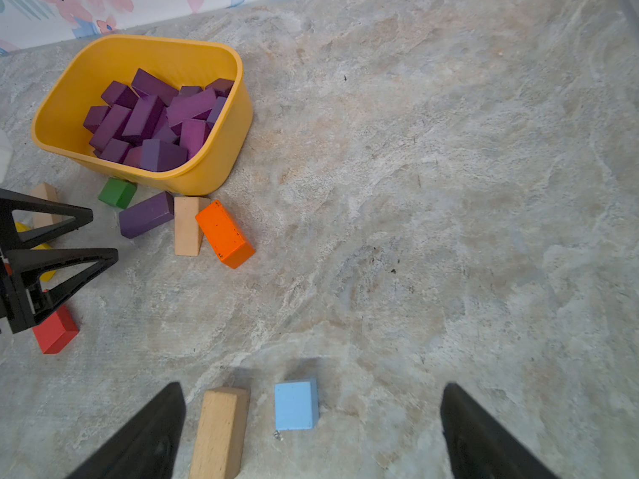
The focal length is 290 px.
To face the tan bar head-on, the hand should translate 8.5 centimetres left and 16.0 centimetres down.
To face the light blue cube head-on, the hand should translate 2.0 centimetres left and 13.7 centimetres down.
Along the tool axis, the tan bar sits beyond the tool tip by 8.2 centimetres.
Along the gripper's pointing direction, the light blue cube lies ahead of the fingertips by 9.3 centimetres.
